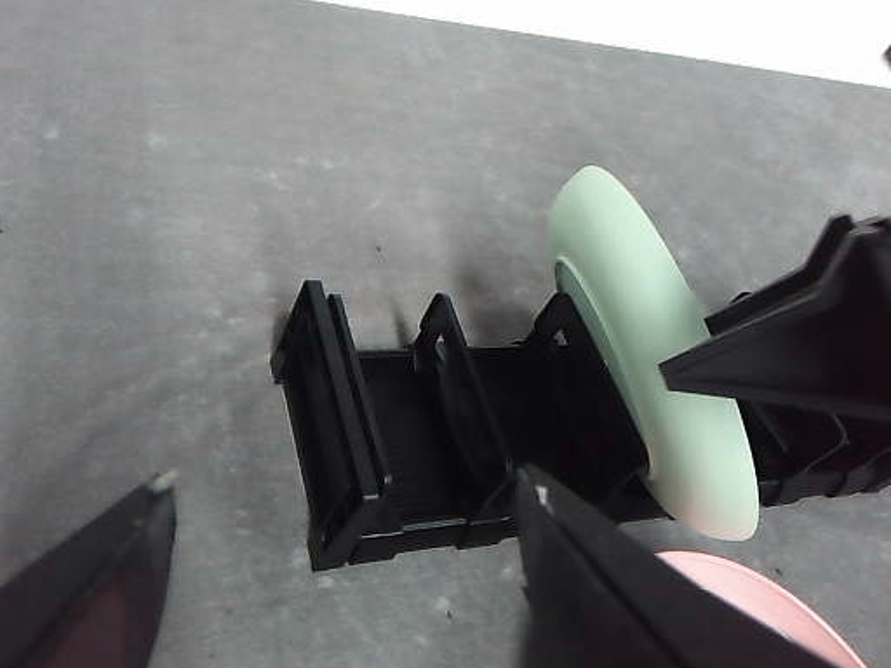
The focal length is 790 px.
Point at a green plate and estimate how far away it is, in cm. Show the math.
Pixel: (639, 340)
Endpoints: (573, 176), (739, 540)
Apparent span = √((739 - 573)² + (540 - 176)²) = 400 px
Real span ≈ 18.4 cm
Distance from the camera = focal length · real span / apparent span = 790 · 18.4 / 400 = 36.3 cm
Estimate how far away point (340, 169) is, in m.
0.580
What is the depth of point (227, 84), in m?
0.603
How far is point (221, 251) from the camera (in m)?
0.497
